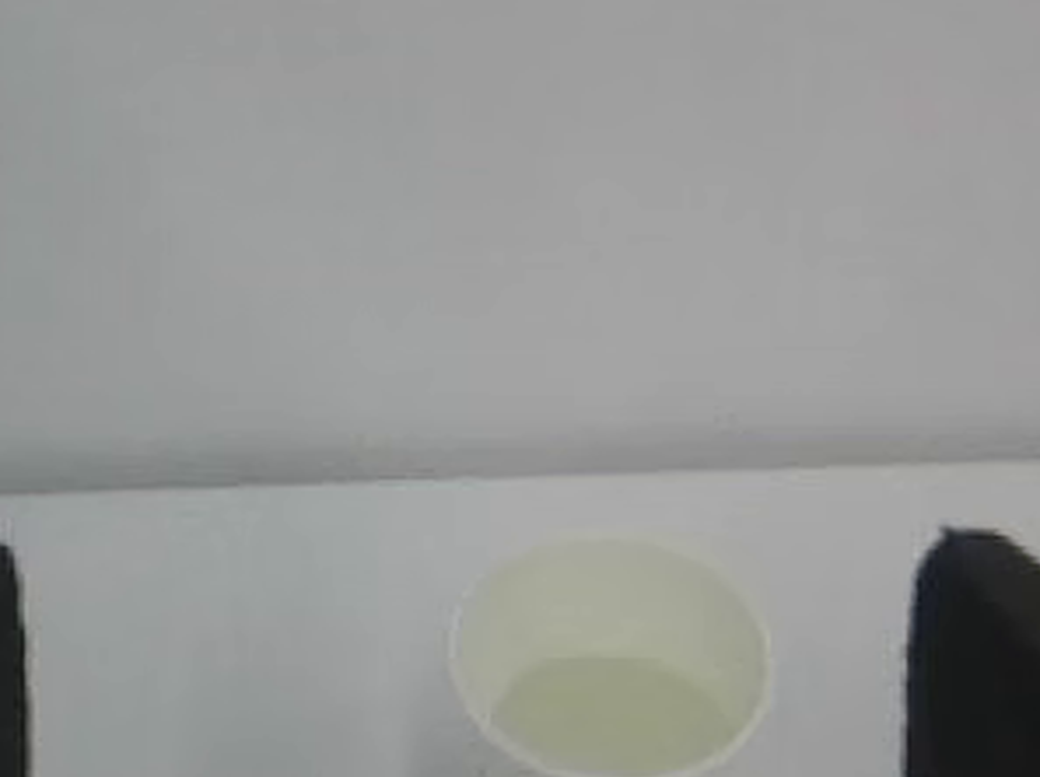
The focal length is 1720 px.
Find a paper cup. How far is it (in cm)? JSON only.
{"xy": [611, 659], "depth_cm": 50.0}
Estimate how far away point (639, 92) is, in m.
0.60
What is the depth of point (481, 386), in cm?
67.9
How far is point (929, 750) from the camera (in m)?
0.11
